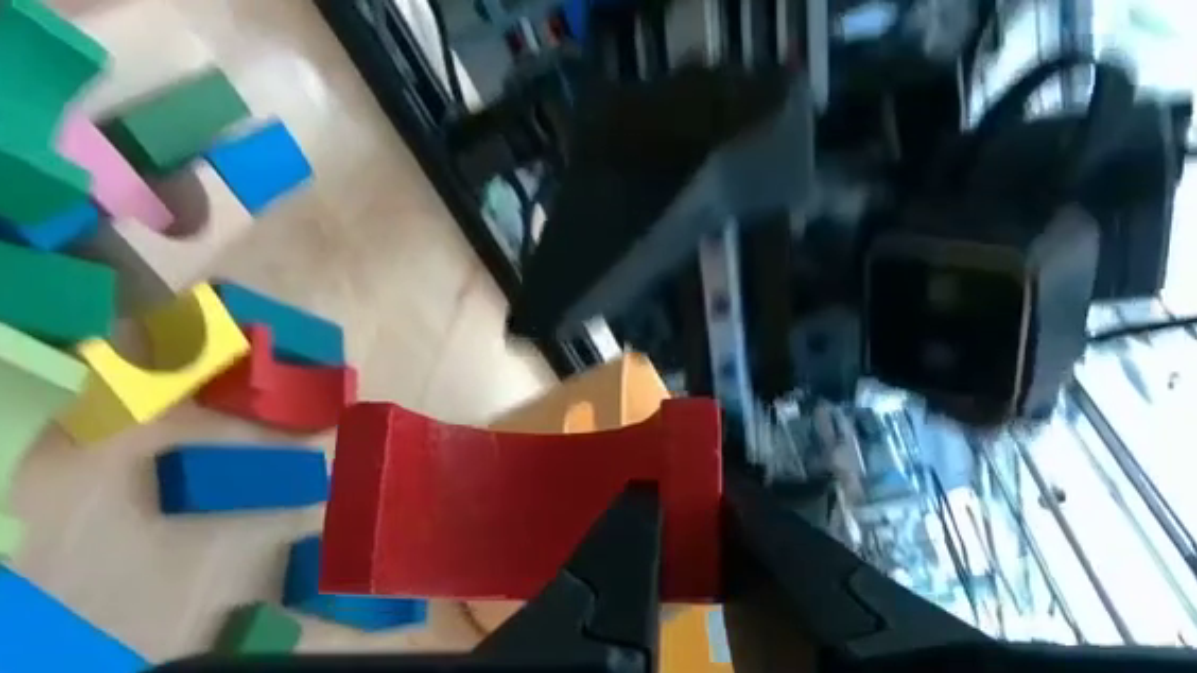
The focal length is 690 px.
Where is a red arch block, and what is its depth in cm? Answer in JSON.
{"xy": [467, 506], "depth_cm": 11.3}
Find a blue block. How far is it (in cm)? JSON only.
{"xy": [15, 648], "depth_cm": 18.5}
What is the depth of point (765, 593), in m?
0.072
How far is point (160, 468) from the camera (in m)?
0.249
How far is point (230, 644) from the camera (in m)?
0.248
